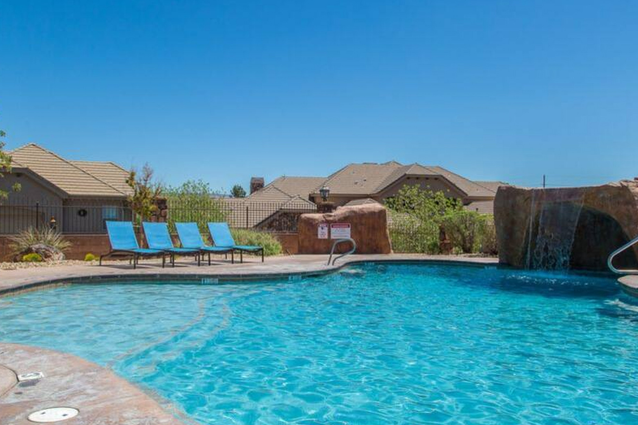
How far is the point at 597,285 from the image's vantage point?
1148 cm

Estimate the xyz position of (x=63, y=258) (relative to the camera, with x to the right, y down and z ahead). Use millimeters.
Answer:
(-7121, 1297, 14231)

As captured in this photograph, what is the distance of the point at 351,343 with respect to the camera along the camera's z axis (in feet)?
20.9

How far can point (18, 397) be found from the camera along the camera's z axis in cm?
332

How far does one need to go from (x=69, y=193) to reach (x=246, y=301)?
16.9m

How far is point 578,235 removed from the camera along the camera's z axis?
1477cm

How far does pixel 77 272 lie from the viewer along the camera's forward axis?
36.7 ft

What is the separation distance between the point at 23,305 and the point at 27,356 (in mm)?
4686

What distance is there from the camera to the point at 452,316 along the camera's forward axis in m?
8.10

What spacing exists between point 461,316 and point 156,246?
8.17 metres

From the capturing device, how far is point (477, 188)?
37.6 m

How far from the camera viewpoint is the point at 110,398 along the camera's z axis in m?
3.33

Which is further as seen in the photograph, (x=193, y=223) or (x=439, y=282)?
(x=193, y=223)

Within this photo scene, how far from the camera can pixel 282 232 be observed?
18.0 m

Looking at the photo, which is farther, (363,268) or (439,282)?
(363,268)

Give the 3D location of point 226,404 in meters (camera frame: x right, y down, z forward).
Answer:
(-0.79, 1.65, 4.34)

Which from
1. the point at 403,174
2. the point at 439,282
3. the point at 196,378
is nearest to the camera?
the point at 196,378

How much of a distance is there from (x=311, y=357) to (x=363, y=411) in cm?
164

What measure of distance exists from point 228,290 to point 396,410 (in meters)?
6.56

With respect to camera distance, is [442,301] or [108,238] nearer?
[442,301]

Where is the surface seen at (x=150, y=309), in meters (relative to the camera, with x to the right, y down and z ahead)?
(-2.72, 1.58, 8.23)

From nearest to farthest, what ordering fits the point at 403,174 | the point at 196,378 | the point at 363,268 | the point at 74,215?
the point at 196,378 < the point at 363,268 < the point at 74,215 < the point at 403,174

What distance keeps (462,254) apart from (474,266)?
2.82m
